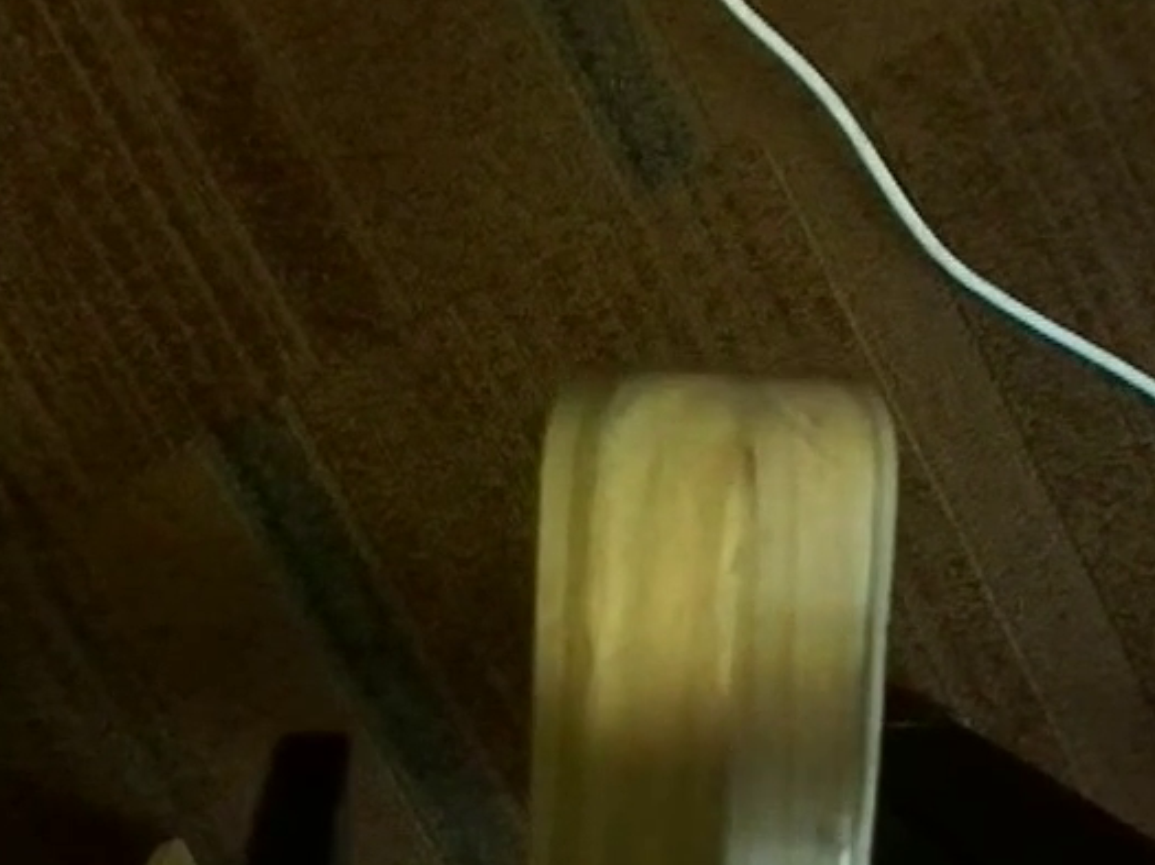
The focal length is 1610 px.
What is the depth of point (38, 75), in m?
0.941
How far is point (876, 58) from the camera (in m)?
0.985
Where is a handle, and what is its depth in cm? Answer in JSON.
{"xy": [711, 762], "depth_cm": 15.4}
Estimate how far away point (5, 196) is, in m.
0.948
